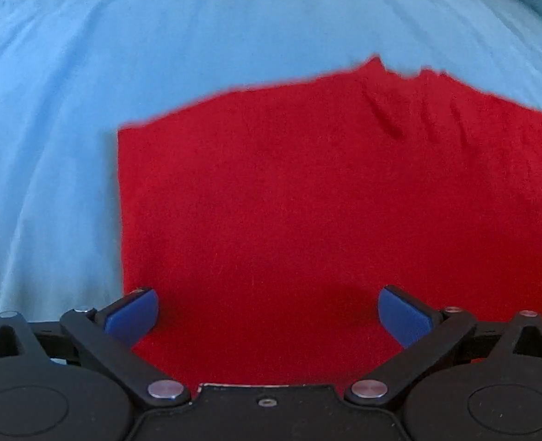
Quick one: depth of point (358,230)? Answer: Roughly 17.3 centimeters
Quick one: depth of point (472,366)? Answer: Roughly 6.2 centimeters
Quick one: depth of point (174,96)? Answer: Roughly 22.7 centimeters
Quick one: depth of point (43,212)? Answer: Roughly 16.6 centimeters
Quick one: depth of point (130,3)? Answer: Roughly 32.4 centimeters
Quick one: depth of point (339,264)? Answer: Roughly 16.1 centimeters
